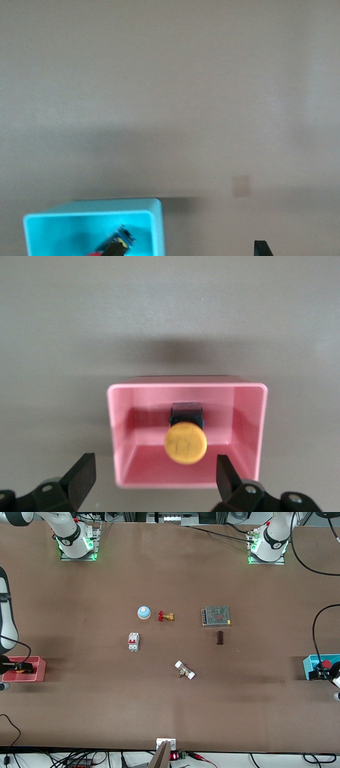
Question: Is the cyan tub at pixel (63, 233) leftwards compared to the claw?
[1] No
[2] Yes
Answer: [2] Yes

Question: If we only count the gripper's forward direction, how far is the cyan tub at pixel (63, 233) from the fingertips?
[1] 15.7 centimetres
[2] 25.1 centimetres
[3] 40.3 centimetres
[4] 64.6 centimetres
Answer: [1] 15.7 centimetres

